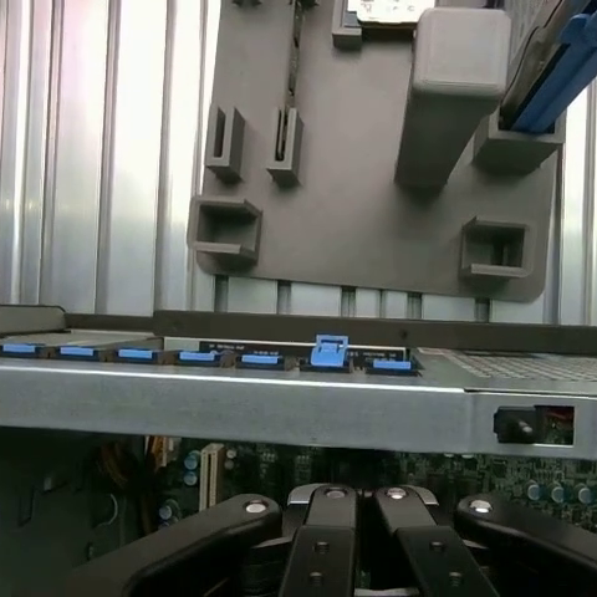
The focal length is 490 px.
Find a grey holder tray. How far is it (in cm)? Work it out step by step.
Position in the image: (300, 167)
Opposite edges: (210, 129), (555, 173)
Apparent size = sqrt((555 - 210)**2 + (173 - 129)**2) = 348 px
Actual size ~ 20.5 cm
Distance from the camera = focal length * actual size / apparent size = 490 * 20.5 / 348 = 28.9 cm
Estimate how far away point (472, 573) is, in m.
0.076
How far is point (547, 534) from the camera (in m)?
0.090
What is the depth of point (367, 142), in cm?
29.9
